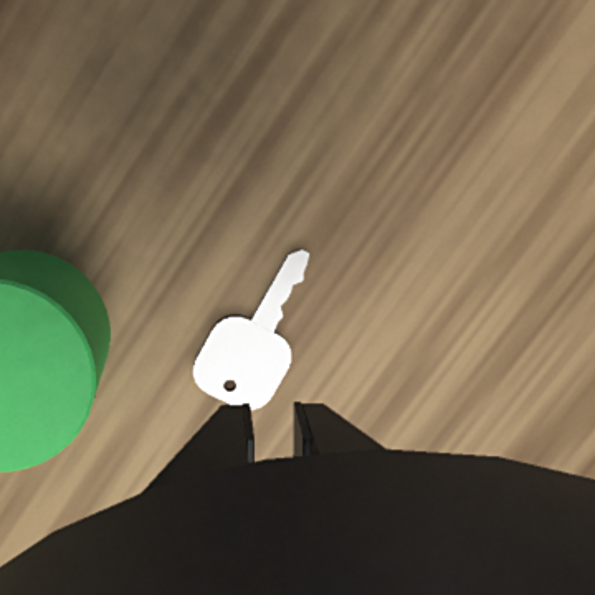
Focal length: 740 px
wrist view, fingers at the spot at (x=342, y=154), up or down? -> up
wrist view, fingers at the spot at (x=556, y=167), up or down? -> up
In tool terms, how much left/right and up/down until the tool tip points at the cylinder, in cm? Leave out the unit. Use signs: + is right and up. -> (-6, +0)
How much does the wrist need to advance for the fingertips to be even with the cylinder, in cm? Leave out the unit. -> 3
